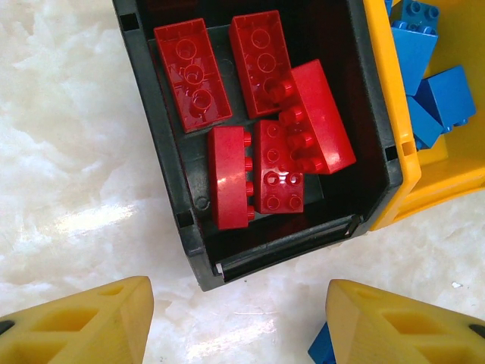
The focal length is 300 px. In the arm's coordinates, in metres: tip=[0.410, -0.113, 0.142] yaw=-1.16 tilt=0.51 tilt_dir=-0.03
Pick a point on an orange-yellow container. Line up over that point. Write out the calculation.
Orange-yellow container: at (440, 174)
Spot straight below the gripper: (213, 254)
Offset right in the image ≈ 0.175 m
Offset up in the image ≈ 0.044 m
Image right, in the arm's axes = (cos(yaw), sin(yaw)) = (cos(-1.16), sin(-1.16)) = (0.399, -0.917)
Image up, in the arm's axes = (-sin(yaw), cos(yaw)) = (0.917, 0.399)
Move = offset right × image right + offset up × image up = 0.175 × (0.399, -0.917) + 0.044 × (0.917, 0.399) = (0.110, -0.143) m
Goal = tip + move = (0.410, -0.113) + (0.110, -0.143) = (0.520, -0.256) m
Length of the move = √(0.110² + (-0.143)²) = 0.180 m
Lined up to begin with (within 0.02 m)? 0.180 ≥ 0.02, so no
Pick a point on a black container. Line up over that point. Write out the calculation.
Black container: at (327, 30)
Spot straight below the gripper: (213, 254)
Offset right in the image ≈ 0.067 m
Offset up in the image ≈ 0.124 m
Image right, in the arm's axes = (cos(yaw), sin(yaw)) = (cos(-1.16), sin(-1.16)) = (0.399, -0.917)
Image up, in the arm's axes = (-sin(yaw), cos(yaw)) = (0.917, 0.399)
Move = offset right × image right + offset up × image up = 0.067 × (0.399, -0.917) + 0.124 × (0.917, 0.399) = (0.140, -0.012) m
Goal = tip + move = (0.410, -0.113) + (0.140, -0.012) = (0.550, -0.125) m
Length of the move = √(0.140² + (-0.012)²) = 0.141 m
Lined up to begin with (within 0.02 m)? 0.141 ≥ 0.02, so no
